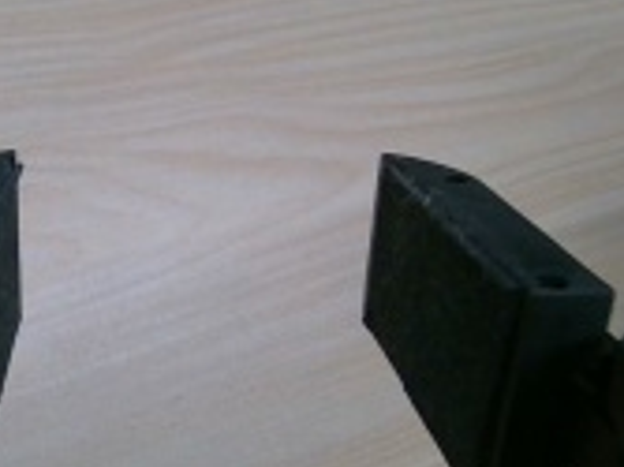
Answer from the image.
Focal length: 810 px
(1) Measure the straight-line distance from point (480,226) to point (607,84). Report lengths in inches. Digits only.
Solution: 11
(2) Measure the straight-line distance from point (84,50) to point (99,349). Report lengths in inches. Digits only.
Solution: 4
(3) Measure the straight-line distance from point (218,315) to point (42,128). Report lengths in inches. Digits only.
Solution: 3
